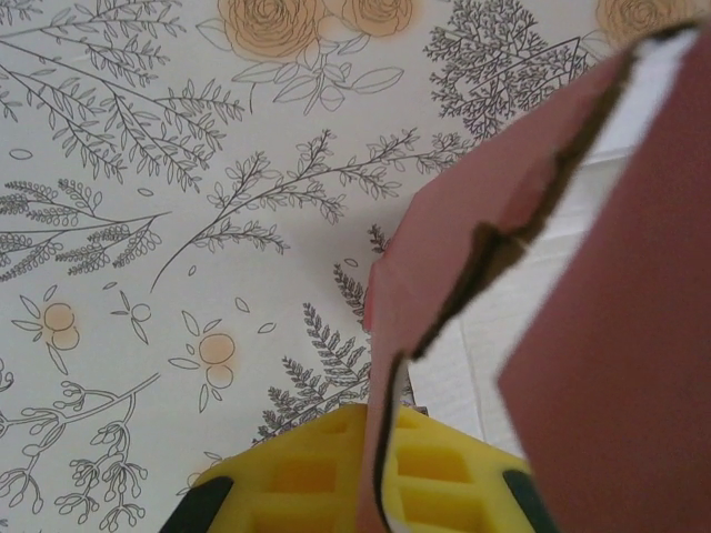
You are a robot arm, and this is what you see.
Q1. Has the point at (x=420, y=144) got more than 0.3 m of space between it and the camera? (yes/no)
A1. No

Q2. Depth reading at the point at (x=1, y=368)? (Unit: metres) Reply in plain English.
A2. Around 0.153 m.

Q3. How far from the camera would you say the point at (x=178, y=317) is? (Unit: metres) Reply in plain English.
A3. 0.157 m.

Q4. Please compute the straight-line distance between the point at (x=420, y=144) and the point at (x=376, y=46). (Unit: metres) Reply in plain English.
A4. Best guess: 0.042 m.

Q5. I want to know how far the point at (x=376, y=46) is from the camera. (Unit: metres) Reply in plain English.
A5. Approximately 0.165 m.

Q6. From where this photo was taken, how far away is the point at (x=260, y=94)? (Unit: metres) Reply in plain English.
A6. Somewhere near 0.162 m.

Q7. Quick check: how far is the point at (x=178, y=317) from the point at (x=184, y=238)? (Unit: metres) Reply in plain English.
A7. Just about 0.029 m.

